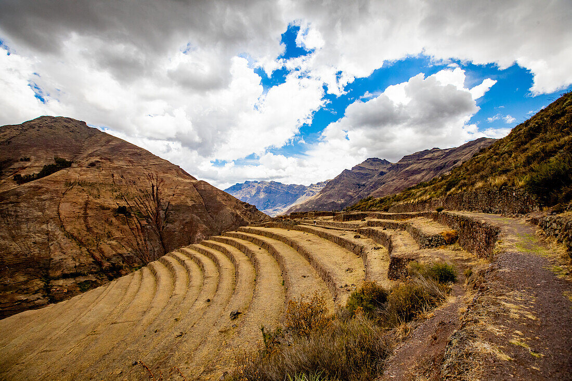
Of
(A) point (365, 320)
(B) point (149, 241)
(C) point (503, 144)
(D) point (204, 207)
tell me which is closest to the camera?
(A) point (365, 320)

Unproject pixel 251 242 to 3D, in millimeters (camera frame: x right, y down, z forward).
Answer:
(-3884, 5990, 23578)

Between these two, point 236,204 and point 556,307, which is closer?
point 556,307

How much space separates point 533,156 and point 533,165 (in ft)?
6.78

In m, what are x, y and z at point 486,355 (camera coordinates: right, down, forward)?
(2.52, 2.08, 2.60)

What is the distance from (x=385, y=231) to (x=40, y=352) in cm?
2306

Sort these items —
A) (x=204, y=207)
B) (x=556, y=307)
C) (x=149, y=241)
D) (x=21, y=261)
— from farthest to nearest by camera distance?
1. (x=204, y=207)
2. (x=149, y=241)
3. (x=21, y=261)
4. (x=556, y=307)

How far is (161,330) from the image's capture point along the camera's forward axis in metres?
11.4

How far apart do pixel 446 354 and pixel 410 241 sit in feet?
27.9

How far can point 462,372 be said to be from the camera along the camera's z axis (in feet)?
8.43

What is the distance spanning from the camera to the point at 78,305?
65.5 feet

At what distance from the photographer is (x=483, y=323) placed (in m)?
3.11

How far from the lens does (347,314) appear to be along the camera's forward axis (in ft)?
19.9

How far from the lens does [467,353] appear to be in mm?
2699

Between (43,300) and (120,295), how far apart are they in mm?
11845

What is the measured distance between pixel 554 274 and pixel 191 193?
6277cm

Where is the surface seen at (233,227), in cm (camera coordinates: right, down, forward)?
(-1414, 989, 5541)

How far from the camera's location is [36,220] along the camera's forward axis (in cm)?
3269

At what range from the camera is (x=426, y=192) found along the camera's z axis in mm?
23156

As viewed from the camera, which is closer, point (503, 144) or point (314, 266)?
point (314, 266)

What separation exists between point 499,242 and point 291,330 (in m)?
6.22

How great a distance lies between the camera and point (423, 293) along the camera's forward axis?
5230mm
